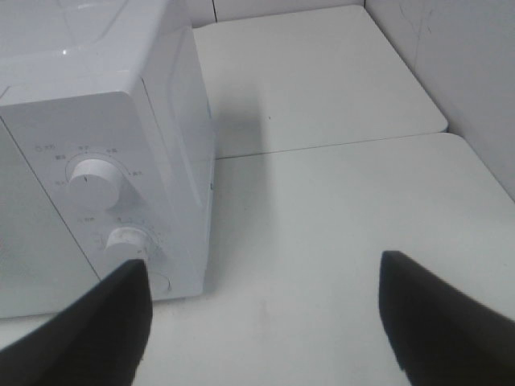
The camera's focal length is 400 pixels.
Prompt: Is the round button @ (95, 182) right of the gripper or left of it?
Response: left

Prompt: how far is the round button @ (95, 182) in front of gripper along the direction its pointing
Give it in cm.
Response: 16.6 cm

